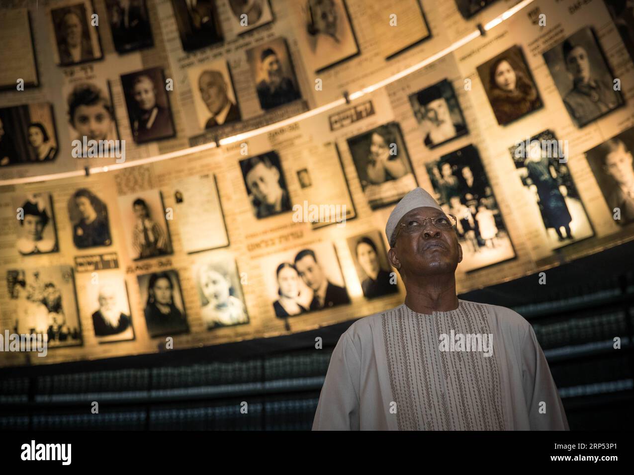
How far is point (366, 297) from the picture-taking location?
382 cm

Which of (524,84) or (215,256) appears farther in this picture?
(215,256)

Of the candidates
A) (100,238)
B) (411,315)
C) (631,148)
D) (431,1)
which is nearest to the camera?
(411,315)

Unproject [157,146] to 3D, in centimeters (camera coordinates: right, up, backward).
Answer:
(-124, 71, -446)

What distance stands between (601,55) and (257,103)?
230 centimetres

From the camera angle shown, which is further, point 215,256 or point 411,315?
point 215,256

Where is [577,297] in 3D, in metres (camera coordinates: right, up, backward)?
(1.62, -0.37, -3.54)

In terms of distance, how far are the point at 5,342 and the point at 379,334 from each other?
3657 millimetres

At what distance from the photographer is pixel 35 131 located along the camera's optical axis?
15.2 feet

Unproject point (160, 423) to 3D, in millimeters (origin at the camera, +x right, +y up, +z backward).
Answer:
(-1148, -1370, -4204)

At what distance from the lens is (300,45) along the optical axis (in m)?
4.20

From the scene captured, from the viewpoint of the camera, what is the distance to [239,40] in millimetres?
4370

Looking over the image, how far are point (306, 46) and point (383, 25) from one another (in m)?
0.59

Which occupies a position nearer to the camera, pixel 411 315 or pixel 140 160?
pixel 411 315

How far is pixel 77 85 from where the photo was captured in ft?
15.2

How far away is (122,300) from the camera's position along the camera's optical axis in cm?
436

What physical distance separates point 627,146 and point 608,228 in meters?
0.44

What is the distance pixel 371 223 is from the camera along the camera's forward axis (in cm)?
388

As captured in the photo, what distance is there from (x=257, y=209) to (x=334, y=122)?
0.84 meters

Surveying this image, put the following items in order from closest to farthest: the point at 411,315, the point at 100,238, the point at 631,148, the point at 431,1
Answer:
the point at 411,315
the point at 631,148
the point at 431,1
the point at 100,238

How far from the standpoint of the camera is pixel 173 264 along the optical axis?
4325mm

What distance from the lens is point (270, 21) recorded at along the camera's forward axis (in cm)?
430

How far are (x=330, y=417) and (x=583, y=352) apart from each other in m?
2.23
